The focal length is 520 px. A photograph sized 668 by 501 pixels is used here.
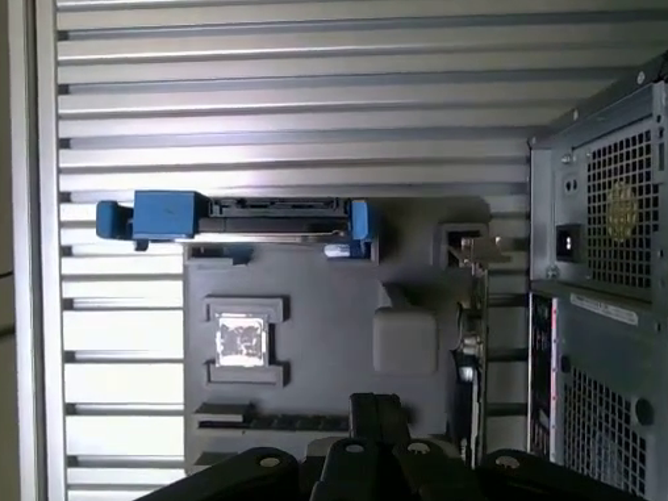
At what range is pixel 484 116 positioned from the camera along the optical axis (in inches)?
14.39

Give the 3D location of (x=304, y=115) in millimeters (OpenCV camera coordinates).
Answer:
(-21, -97, 373)

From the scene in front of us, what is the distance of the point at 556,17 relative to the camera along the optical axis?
0.360m

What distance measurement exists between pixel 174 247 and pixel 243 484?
0.989 feet

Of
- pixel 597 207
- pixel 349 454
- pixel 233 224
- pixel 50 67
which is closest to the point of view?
pixel 349 454

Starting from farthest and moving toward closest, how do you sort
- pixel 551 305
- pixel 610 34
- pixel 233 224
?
pixel 610 34 > pixel 551 305 > pixel 233 224

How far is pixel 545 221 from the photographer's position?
354 mm

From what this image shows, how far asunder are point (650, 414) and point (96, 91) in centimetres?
39.6

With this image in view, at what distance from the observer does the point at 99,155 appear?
383 mm

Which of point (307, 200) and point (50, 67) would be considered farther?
point (50, 67)

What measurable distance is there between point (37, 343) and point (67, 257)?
2.76 inches

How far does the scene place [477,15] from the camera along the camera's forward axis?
1.193 ft

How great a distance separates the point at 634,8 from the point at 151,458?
0.472 meters

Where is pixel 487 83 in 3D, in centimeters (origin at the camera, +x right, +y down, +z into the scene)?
(10.8, -11.8, 36.5)

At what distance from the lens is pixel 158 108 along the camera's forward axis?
380mm

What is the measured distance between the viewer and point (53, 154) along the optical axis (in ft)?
1.258

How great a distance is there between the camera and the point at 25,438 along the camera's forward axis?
15.31 inches

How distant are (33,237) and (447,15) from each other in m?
0.343

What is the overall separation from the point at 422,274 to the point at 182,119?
8.13 inches

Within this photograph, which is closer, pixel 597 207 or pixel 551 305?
pixel 597 207

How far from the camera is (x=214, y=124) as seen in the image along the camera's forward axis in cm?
37.7

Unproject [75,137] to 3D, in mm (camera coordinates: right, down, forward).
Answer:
(-192, -84, 384)

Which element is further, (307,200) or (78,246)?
(78,246)
